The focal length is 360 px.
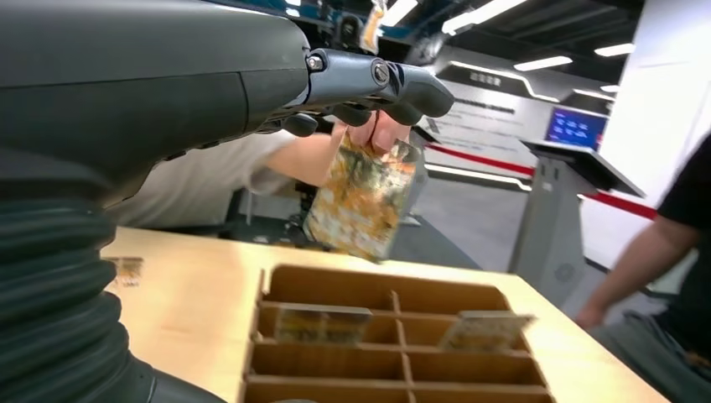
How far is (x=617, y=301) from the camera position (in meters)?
0.83

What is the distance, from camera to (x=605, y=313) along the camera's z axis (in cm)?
84.4

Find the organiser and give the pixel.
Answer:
(394, 353)

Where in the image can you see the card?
(360, 199)
